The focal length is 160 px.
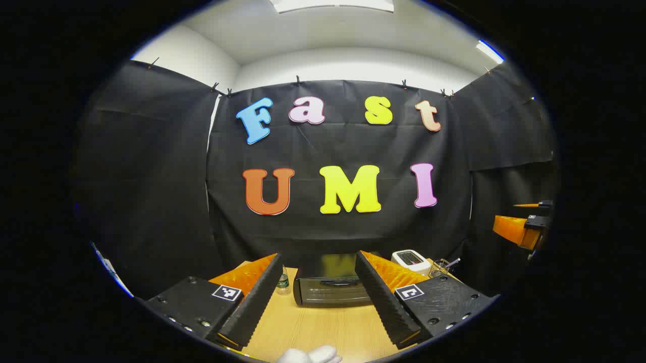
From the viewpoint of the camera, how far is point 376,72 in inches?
36.71

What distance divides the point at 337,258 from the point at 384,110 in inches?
39.41

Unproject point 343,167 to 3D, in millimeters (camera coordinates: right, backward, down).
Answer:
(125, -882, -114)

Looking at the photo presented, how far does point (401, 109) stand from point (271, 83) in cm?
96.5

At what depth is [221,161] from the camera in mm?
863

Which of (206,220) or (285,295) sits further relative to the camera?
(206,220)

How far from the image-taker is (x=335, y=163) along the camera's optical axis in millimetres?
886

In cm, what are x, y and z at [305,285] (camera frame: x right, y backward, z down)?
(-4.9, -41.6, 35.8)

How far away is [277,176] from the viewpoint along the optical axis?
2.927 feet

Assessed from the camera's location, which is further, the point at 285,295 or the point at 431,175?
the point at 431,175

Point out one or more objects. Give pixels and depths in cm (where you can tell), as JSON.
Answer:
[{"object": "water bottle", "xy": [283, 282]}, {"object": "white glove", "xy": [310, 355]}, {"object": "wooden table", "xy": [323, 327]}, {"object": "small wire rack", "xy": [440, 267]}, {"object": "black electric oven", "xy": [330, 291], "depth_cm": 41.6}]

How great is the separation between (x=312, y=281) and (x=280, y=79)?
4.550 feet

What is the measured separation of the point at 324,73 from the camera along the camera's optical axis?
3.124ft

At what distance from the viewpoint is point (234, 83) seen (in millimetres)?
939

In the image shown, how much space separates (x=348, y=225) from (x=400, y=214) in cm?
31.4

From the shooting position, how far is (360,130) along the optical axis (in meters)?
0.89

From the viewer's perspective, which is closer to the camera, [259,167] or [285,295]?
[285,295]

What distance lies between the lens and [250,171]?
2.928ft
